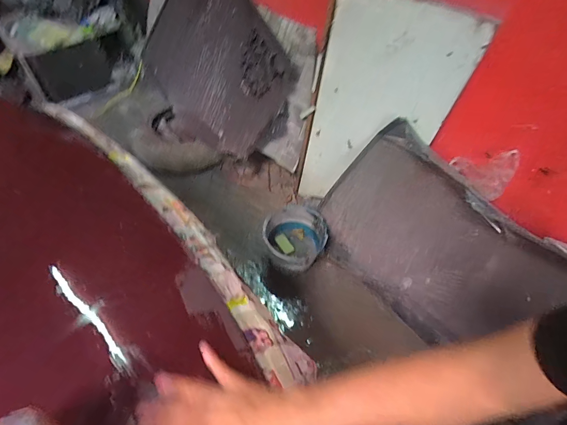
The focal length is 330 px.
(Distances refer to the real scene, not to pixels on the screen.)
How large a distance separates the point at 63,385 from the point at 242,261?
2.997ft

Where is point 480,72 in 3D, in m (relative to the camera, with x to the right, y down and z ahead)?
(0.474, -0.336, 0.782)

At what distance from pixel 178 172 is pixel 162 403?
130.6cm

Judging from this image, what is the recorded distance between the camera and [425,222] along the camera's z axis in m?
1.183

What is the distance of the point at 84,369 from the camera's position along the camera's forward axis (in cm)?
62.1

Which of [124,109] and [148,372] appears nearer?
[148,372]

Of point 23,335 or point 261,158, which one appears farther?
point 261,158

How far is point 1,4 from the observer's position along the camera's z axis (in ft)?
4.721

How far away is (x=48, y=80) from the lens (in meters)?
1.664

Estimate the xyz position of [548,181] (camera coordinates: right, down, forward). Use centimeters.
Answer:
(70.8, -8.2, 86.9)

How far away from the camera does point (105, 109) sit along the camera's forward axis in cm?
177.5

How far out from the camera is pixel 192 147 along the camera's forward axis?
156.0 cm

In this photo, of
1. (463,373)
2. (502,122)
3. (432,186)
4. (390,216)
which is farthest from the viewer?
(390,216)

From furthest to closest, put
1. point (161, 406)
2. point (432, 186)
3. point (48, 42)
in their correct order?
point (48, 42)
point (432, 186)
point (161, 406)

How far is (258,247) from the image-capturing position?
1.463 metres

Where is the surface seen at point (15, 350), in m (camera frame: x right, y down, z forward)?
(-0.463, 0.239, 0.563)

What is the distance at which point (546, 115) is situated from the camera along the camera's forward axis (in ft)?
2.560

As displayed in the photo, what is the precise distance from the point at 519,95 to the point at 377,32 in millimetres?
380

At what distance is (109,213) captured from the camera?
2.257 feet

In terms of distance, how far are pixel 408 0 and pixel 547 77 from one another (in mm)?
353

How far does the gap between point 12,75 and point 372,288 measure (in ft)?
6.574

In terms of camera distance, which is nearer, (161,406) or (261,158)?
(161,406)

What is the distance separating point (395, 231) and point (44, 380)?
44.27 inches
